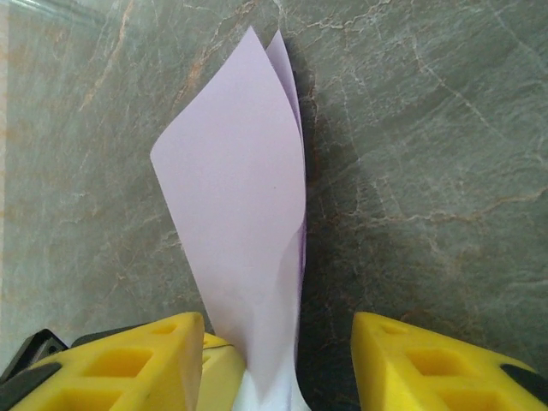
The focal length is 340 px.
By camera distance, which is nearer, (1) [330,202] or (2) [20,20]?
(1) [330,202]

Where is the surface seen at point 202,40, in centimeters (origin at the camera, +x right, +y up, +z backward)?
(-4.0, 8.5, -17.6)

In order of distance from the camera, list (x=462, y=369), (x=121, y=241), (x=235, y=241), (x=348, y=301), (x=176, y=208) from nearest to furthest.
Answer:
1. (x=462, y=369)
2. (x=348, y=301)
3. (x=235, y=241)
4. (x=176, y=208)
5. (x=121, y=241)

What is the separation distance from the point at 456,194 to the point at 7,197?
0.644 meters

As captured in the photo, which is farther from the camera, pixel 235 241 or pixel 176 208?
pixel 176 208

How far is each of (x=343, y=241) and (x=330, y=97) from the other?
5.2 centimetres

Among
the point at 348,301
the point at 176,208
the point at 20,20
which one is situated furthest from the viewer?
the point at 20,20

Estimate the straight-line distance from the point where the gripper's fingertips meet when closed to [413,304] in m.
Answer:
0.040

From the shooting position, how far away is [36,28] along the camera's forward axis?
430mm

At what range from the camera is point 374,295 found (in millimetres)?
107

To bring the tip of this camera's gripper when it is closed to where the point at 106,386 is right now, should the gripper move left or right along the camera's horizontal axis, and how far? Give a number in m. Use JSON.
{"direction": "left", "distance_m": 0.031}

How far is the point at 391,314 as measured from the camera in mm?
103

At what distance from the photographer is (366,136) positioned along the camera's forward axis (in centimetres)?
11.0

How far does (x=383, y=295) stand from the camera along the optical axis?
105 millimetres

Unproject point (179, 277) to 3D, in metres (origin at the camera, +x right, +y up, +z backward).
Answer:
(-0.054, -0.041, -0.183)

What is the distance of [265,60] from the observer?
0.461 feet

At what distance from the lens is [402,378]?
2.39 inches

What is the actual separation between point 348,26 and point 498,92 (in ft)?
0.183

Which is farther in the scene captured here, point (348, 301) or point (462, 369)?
point (348, 301)

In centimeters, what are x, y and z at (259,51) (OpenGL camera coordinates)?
(-0.8, 6.5, -14.3)

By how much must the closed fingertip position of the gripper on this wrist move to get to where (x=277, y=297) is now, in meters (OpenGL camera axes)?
(0.000, -0.002, -0.040)

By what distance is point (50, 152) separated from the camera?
1.189 ft

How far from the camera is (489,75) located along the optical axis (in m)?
0.087

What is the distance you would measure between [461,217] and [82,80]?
33.0 cm

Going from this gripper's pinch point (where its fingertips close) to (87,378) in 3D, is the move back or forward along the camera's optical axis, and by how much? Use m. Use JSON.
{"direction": "back", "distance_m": 0.033}

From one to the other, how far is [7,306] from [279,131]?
1.857 ft

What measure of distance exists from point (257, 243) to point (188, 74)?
0.105m
